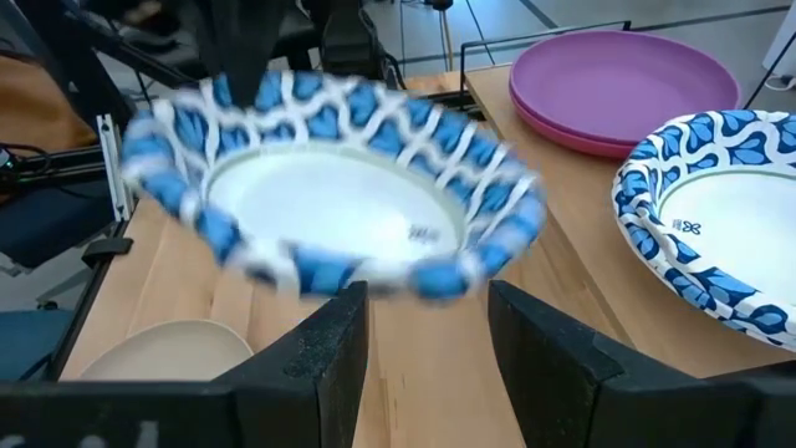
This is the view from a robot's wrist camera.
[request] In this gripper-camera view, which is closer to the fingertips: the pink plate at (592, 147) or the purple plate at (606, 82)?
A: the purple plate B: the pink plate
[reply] B
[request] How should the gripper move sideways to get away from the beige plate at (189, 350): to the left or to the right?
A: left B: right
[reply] B
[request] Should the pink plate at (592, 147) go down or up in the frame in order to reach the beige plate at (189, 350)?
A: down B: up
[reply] A
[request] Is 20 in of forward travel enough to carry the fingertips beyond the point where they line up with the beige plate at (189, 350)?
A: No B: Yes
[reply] B
